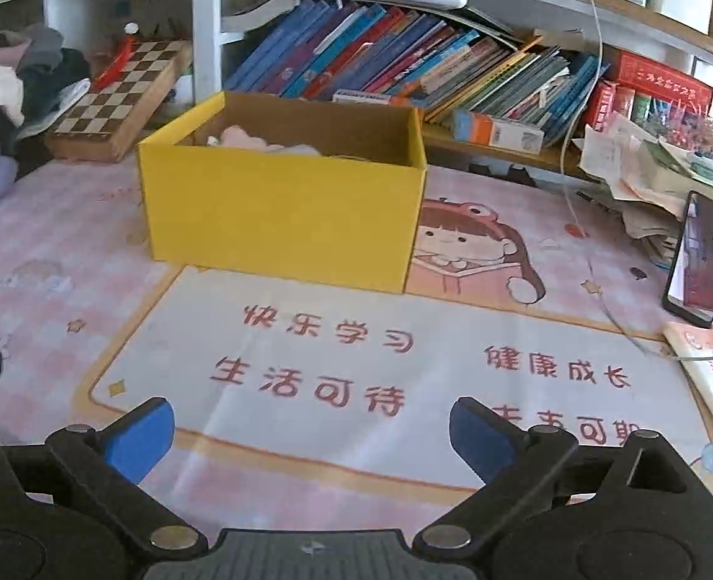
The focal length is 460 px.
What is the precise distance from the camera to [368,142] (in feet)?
1.733

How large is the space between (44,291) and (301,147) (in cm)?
28.5

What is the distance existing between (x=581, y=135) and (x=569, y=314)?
17.19 inches

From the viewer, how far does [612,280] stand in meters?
0.473

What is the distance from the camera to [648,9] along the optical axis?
48.5 cm

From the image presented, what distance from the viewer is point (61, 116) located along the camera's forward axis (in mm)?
591

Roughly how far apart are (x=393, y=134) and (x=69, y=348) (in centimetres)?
40.9

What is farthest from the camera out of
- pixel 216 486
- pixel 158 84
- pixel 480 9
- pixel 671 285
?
pixel 480 9

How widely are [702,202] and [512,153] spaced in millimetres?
309

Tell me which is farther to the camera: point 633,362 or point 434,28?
point 434,28

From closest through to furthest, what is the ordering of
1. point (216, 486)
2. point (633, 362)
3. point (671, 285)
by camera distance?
1. point (216, 486)
2. point (633, 362)
3. point (671, 285)

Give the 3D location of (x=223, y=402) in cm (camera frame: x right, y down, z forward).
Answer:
(-8.6, 7.4, 28.9)

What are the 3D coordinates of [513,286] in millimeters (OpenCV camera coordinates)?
(155, -4, 438)

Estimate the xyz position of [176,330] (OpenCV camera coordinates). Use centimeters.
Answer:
(-13.8, 3.1, 33.7)

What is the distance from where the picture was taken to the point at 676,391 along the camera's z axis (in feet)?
1.108

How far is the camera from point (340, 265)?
15.38 inches

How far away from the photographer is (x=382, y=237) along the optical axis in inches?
14.65

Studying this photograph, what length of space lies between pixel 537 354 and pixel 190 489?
0.281 metres

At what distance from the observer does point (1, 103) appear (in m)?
0.484

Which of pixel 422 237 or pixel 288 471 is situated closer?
pixel 288 471

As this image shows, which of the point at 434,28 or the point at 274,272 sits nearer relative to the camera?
the point at 274,272

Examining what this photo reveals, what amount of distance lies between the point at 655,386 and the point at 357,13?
25.99 inches

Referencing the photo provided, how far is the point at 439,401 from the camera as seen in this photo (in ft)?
1.023
